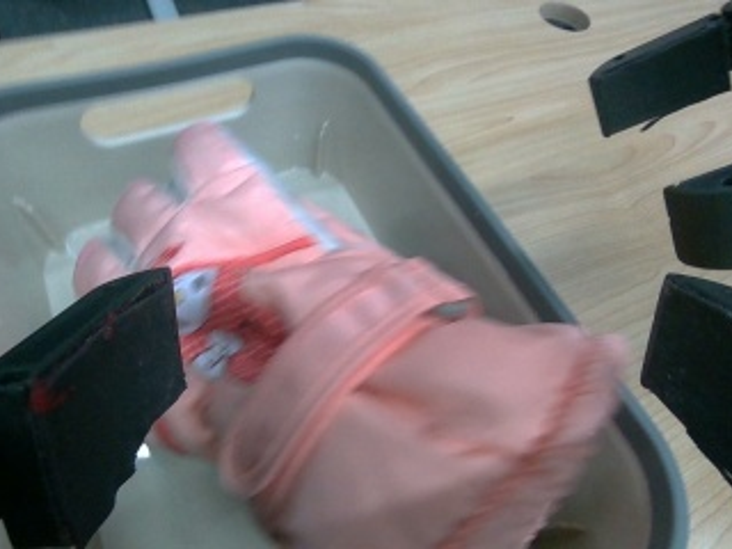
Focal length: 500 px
So how far away from us is the point at (444,332) in this picture? Give it in millimeters. Leave out the unit. Answer: 121
In this picture, how far from the camera is the point at (639,506)? Give it in millimeters. Leave out the unit. Answer: 159
is the point at (438,252) behind the point at (607,179) depth-wise
Reply YES or NO. Answer: NO
Estimate the distance between the camera and the point at (17,229). Give it in millimeters. Leave out the unit. Answer: 237
What's the depth of the point at (701,30) in this frame? Give it in millimeters. Leave out the unit. Answer: 153
In this picture, how far from the camera is the point at (234,307)? Give it in millimeters. Leave out the unit. Answer: 142
